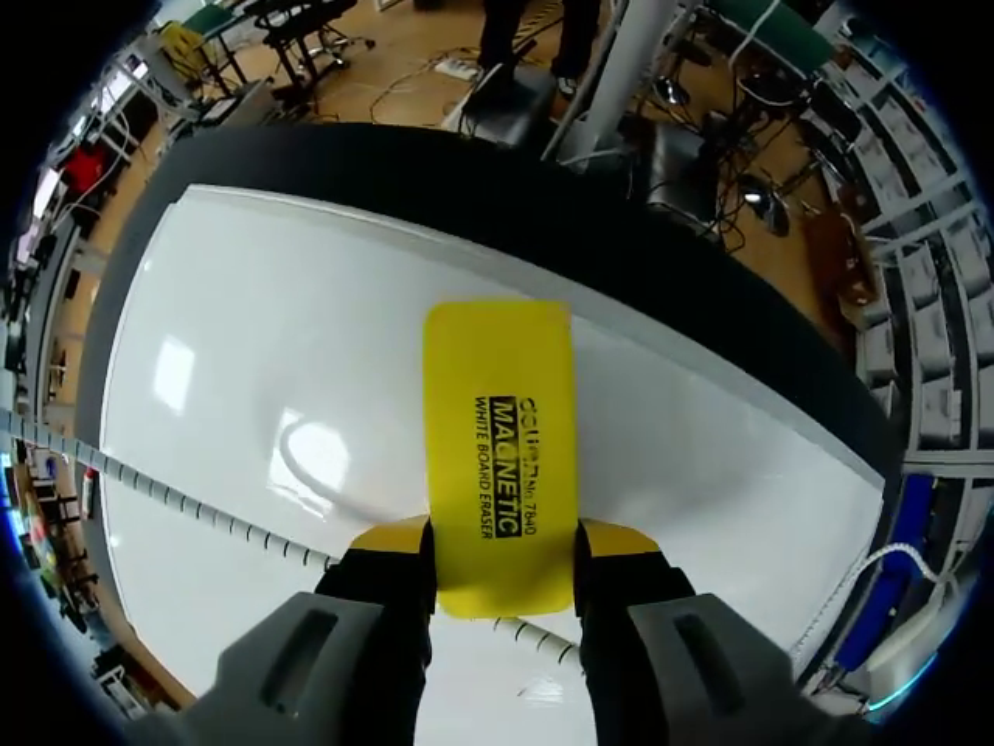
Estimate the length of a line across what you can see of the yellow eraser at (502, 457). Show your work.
Physical size ≈ 4.3 cm
Endpoints: (428, 461), (575, 455)
Size in pixels = √((575 - 428)² + (461 - 455)²) = 147 px
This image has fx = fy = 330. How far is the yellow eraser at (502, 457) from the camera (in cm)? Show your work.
Depth = focal length · physical size / size in pixels = 330 · 4.3 / 147 = 9.7 cm
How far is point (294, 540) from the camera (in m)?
0.14
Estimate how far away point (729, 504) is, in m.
0.16
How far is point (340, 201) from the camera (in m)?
0.16
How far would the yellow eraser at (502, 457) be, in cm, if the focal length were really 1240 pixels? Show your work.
Depth = focal length · physical size / size in pixels = 1240 · 4.3 / 147 = 36.3 cm
